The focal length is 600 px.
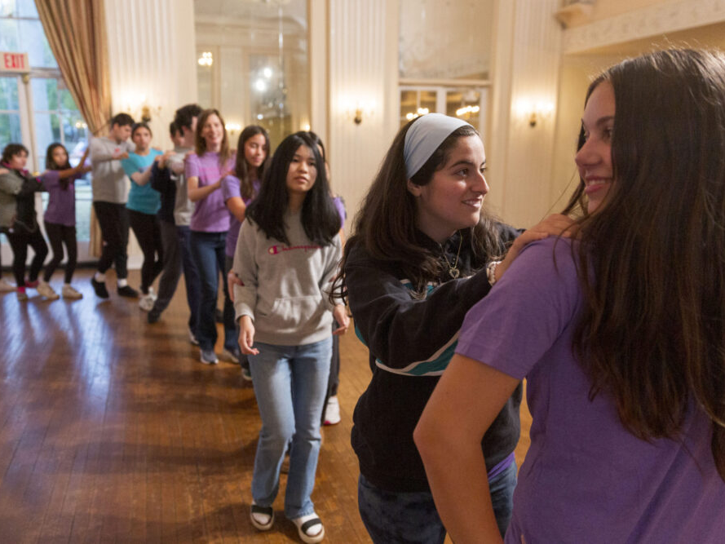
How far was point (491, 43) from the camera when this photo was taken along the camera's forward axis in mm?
9011

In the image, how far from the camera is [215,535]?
8.00 ft

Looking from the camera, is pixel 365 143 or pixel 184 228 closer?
pixel 184 228

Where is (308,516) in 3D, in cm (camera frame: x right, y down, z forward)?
(-22, 100, 244)

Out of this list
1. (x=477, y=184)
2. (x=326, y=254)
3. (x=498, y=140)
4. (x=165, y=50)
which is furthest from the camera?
(x=498, y=140)

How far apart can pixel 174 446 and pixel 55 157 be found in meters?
4.40

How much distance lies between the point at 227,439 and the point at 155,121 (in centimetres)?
561

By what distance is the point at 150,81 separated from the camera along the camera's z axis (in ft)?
25.0

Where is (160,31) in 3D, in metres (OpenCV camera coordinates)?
(-2.57, -3.06, 7.58)

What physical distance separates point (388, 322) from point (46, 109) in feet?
27.2

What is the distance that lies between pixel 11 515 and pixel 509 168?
8074mm

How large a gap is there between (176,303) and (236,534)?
3990 mm

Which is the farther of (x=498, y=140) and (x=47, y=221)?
(x=498, y=140)

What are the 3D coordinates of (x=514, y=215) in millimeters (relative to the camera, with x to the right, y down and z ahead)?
(2397, -890, 9519)

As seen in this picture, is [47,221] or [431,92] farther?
[431,92]

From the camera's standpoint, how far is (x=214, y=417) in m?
3.52

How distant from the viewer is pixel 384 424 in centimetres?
135

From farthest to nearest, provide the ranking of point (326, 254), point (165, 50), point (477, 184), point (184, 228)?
1. point (165, 50)
2. point (184, 228)
3. point (326, 254)
4. point (477, 184)

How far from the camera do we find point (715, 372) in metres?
0.77

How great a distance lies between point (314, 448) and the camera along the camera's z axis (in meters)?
2.41

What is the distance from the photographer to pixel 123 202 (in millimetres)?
6111

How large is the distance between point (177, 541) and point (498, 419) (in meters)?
1.67

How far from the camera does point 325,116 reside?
8352 millimetres
